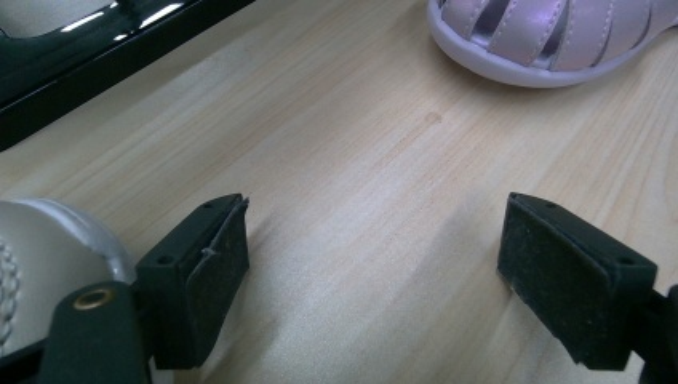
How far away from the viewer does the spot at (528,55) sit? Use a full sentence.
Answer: The z-distance from the camera to the spot at (528,55) is 11.3 cm.
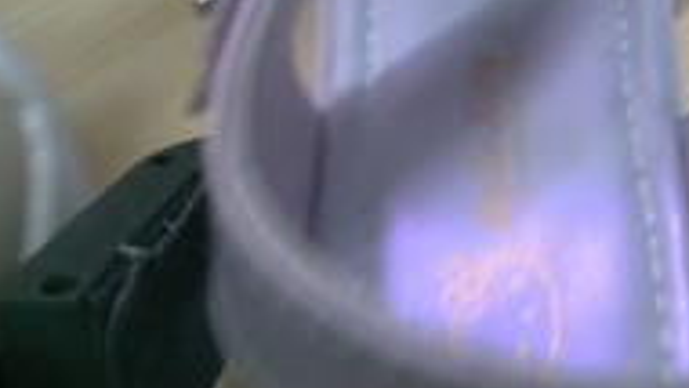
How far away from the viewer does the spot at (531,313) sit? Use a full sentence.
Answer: The z-distance from the camera to the spot at (531,313) is 8.9 cm.
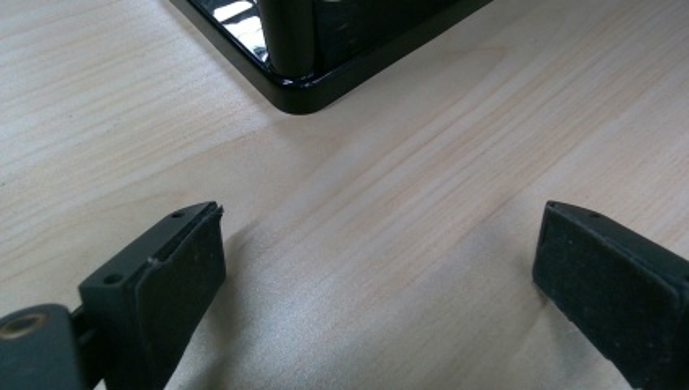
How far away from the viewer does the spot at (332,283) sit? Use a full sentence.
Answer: The z-distance from the camera to the spot at (332,283) is 9.7 cm.
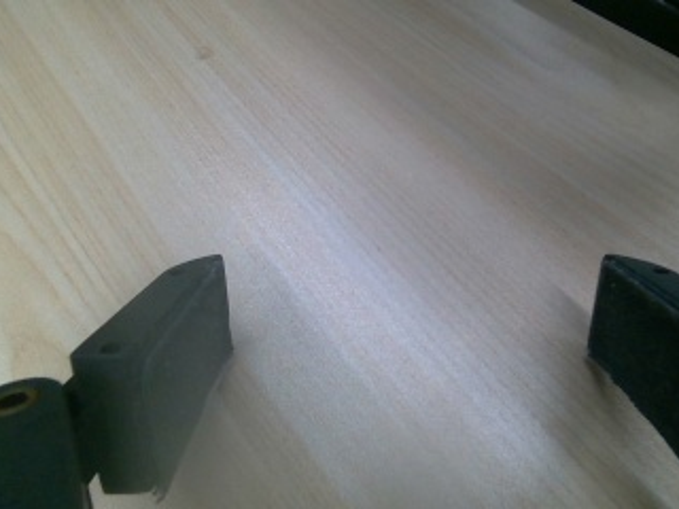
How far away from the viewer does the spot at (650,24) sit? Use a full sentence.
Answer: The z-distance from the camera to the spot at (650,24) is 14.1 cm.
